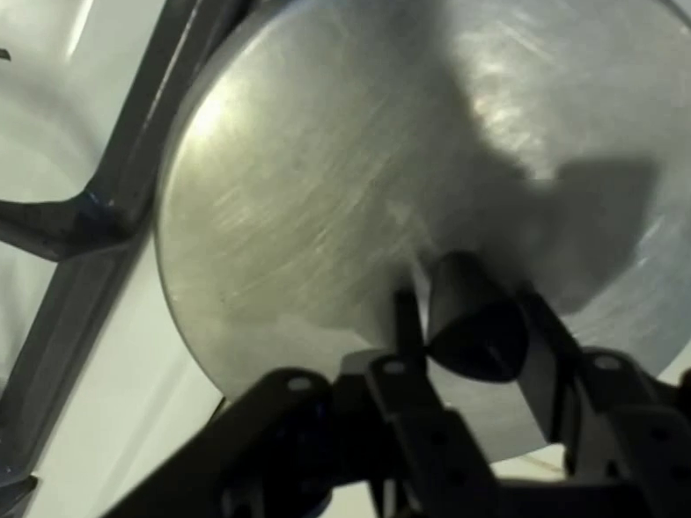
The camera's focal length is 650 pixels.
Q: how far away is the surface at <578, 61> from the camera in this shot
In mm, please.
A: 136 millimetres
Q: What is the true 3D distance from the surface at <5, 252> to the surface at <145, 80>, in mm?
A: 96 millimetres
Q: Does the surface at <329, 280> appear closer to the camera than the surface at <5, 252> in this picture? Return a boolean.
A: true
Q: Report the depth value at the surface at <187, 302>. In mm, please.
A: 159 millimetres
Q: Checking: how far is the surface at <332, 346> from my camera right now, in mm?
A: 166 millimetres
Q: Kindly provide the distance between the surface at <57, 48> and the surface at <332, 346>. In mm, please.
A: 120 millimetres
